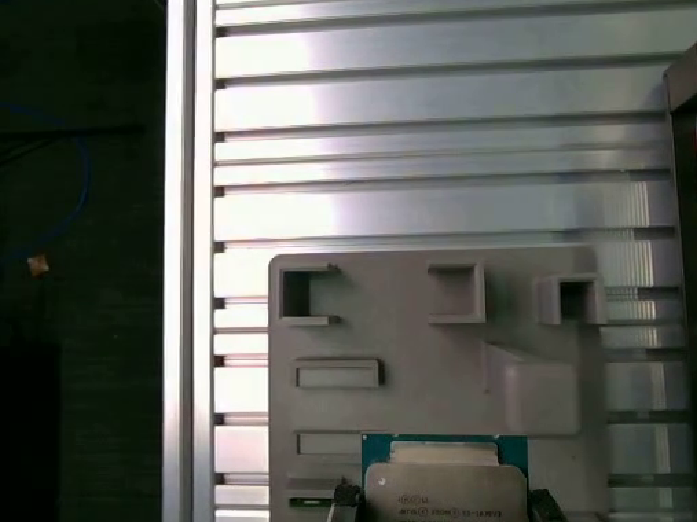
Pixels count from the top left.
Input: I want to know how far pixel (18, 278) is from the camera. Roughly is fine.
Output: about 4 feet
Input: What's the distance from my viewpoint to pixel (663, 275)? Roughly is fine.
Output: about 1 foot
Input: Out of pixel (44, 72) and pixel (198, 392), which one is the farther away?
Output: pixel (44, 72)
